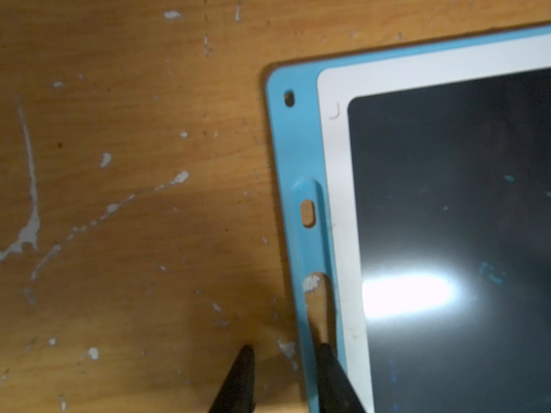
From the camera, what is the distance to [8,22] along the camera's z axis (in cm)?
7.8

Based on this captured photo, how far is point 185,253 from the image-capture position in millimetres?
88

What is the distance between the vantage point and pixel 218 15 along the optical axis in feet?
0.26

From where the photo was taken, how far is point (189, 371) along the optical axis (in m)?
0.10

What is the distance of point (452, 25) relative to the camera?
0.253 ft

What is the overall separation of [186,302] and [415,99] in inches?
3.84

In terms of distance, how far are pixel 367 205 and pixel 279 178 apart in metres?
0.03

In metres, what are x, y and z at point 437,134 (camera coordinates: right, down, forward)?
(0.051, -0.021, 0.080)

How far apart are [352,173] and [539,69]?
63 mm

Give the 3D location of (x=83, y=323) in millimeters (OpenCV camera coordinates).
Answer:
(-68, 39, 92)

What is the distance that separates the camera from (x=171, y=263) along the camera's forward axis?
0.09 m

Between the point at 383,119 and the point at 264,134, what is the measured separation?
0.122 feet

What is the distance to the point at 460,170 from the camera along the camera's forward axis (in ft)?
0.27

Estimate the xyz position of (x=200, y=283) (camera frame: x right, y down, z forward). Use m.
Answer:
(-0.026, 0.025, 0.090)

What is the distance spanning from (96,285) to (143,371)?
0.112ft

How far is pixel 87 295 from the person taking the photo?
0.297ft

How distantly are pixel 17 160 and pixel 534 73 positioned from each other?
0.537ft

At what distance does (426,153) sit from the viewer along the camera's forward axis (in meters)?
0.08
